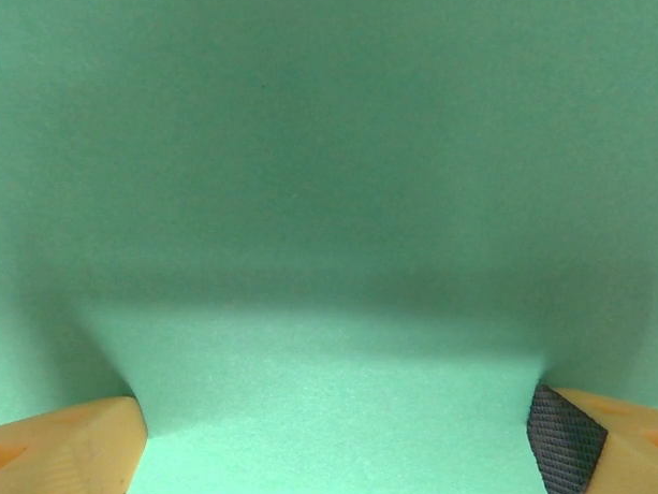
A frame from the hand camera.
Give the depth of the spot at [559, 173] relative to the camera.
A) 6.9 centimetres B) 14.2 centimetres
A) 6.9 centimetres
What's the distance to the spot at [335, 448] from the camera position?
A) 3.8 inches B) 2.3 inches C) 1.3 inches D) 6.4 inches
A) 3.8 inches
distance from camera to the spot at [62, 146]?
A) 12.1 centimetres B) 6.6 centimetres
B) 6.6 centimetres
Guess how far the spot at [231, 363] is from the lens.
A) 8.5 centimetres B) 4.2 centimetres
A) 8.5 centimetres
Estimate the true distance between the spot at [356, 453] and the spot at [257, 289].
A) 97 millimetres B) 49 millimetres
B) 49 millimetres
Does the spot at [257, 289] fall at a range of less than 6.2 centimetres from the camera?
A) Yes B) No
B) No
